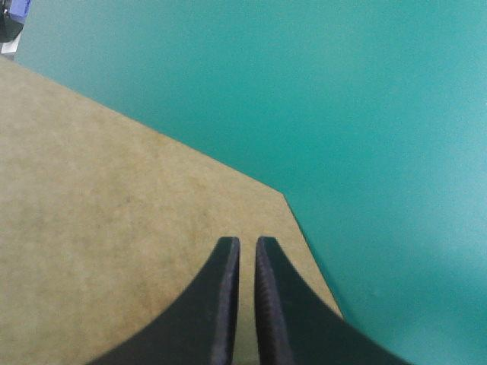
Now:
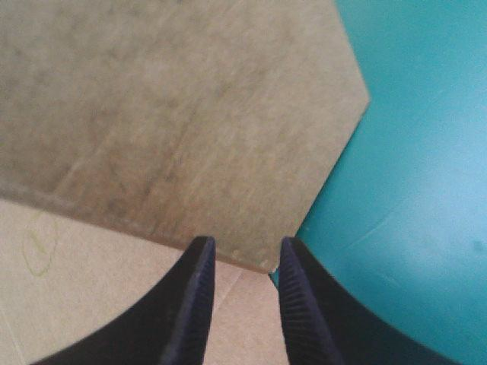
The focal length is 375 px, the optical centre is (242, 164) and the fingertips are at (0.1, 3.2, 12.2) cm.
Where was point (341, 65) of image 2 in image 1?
[244, 184]
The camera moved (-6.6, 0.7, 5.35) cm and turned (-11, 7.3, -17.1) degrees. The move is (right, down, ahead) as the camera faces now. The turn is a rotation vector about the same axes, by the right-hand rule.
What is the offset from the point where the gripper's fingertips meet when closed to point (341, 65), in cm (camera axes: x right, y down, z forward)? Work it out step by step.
Match in image 1: (244, 184)
Lens distortion: small
With the camera's turn undone = (244, 184) rotated by (11, -7.3, 17.1) degrees = (201, 105)
Shift in x = 201 - 341 = -140 px
Pixels from centre = 201 - 242 = -41 px
Depth = (focal length * move right - pixels from centre * move ahead) / shift = (375 * (-6.6) - (-41) * 5.35) / (-140) = (-2475 - (-219.35)) / (-140) = -2255.65 / (-140) = 16.1 cm
Right of the camera = (x - centre x) * depth / focal length = (341 - 242) * 16.1 / 375 = 4.3 cm
Down from the camera = (y - centre y) * depth / focal length = (65 - 164) * 16.1 / 375 = -4.3 cm
Offset = (right, down, depth) - fingertips = (4.3, -4.3, 16.1) - (0.1, 3.2, 12.2) = (4.2, -7.5, 3.9) cm
If I closed now, would that point be between the fingertips? no
